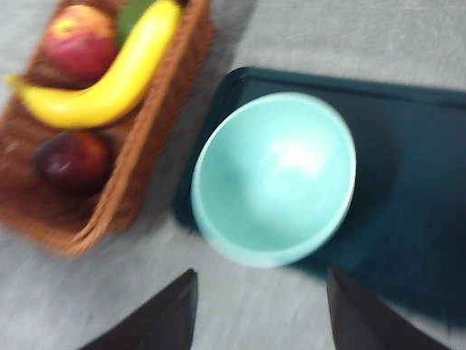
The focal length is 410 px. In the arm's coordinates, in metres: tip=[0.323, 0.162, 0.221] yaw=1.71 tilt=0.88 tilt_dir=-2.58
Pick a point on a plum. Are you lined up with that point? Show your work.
Plum: at (74, 161)
Going straight down, the gripper lands at: (381, 328)
Offset right in the image ~ -0.236 m
Offset up in the image ~ 0.138 m
Image right, in the arm's axes = (cos(yaw), sin(yaw)) = (cos(1.71), sin(1.71)) = (-0.139, 0.990)
Image up, in the arm's axes = (-sin(yaw), cos(yaw)) = (-0.990, -0.139)
Move = offset right * image right + offset up * image up = -0.236 * (-0.139, 0.990) + 0.138 * (-0.990, -0.139) = (-0.104, -0.253) m
Goal = tip + move = (0.323, 0.162) + (-0.104, -0.253) = (0.219, -0.091) m
Length of the move = sqrt((-0.104)**2 + (-0.253)**2) = 0.274 m
Lined up (within 0.02 m)? 0.274 >= 0.02, so no
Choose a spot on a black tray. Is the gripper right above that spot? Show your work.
Black tray: at (428, 234)
Going straight down, the gripper lands at: (381, 328)
Offset right in the image ~ 0.040 m
Offset up in the image ~ 0.060 m
Image right, in the arm's axes = (cos(yaw), sin(yaw)) = (cos(1.71), sin(1.71)) = (-0.139, 0.990)
Image up, in the arm's axes = (-sin(yaw), cos(yaw)) = (-0.990, -0.139)
Move = offset right * image right + offset up * image up = 0.040 * (-0.139, 0.990) + 0.060 * (-0.990, -0.139) = (-0.065, 0.031) m
Goal = tip + move = (0.323, 0.162) + (-0.065, 0.031) = (0.258, 0.193) m
Length of the move = sqrt((-0.065)**2 + 0.031**2) = 0.072 m
Lined up (within 0.02 m)? 0.072 >= 0.02, so no
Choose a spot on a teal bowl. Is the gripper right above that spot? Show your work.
Teal bowl: at (272, 187)
Going straight down, the gripper lands at: (381, 328)
Offset right in the image ~ -0.072 m
Offset up in the image ~ 0.109 m
Image right, in the arm's axes = (cos(yaw), sin(yaw)) = (cos(1.71), sin(1.71)) = (-0.139, 0.990)
Image up, in the arm's axes = (-sin(yaw), cos(yaw)) = (-0.990, -0.139)
Move = offset right * image right + offset up * image up = -0.072 * (-0.139, 0.990) + 0.109 * (-0.990, -0.139) = (-0.098, -0.086) m
Goal = tip + move = (0.323, 0.162) + (-0.098, -0.086) = (0.225, 0.076) m
Length of the move = sqrt((-0.098)**2 + (-0.086)**2) = 0.130 m
Lined up (within 0.02 m)? 0.130 >= 0.02, so no
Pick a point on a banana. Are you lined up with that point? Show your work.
Banana: at (95, 105)
Going straight down, the gripper lands at: (381, 328)
Offset right in the image ~ -0.230 m
Offset up in the image ~ 0.200 m
Image right, in the arm's axes = (cos(yaw), sin(yaw)) = (cos(1.71), sin(1.71)) = (-0.139, 0.990)
Image up, in the arm's axes = (-sin(yaw), cos(yaw)) = (-0.990, -0.139)
Move = offset right * image right + offset up * image up = -0.230 * (-0.139, 0.990) + 0.200 * (-0.990, -0.139) = (-0.166, -0.256) m
Goal = tip + move = (0.323, 0.162) + (-0.166, -0.256) = (0.157, -0.094) m
Length of the move = sqrt((-0.166)**2 + (-0.256)**2) = 0.305 m
Lined up (within 0.02 m)? 0.305 >= 0.02, so no
